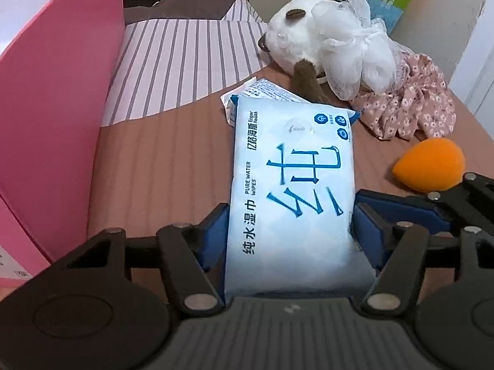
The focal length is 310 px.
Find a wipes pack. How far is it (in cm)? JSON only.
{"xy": [293, 190], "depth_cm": 15.2}
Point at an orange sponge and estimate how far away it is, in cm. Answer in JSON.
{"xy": [429, 163], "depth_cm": 19.5}
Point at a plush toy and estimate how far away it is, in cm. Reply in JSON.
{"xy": [294, 37], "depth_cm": 25.8}
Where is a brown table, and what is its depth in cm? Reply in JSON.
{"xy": [160, 165], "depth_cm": 18.4}
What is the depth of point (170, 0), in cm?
45.7
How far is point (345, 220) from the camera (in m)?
0.142
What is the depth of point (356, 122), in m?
0.258
